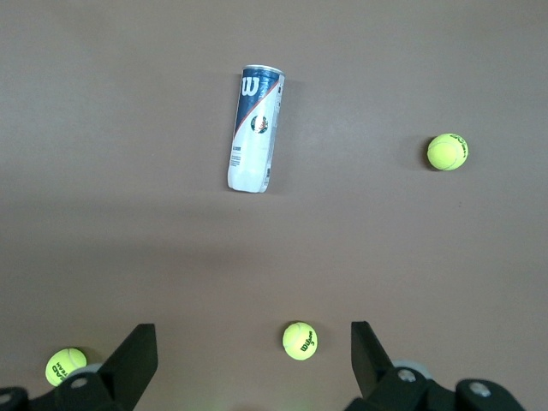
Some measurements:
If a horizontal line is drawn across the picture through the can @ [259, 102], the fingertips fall below it.
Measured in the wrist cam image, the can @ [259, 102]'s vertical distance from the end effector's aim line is 18.7 cm up.
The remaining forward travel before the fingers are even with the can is 40.9 cm.
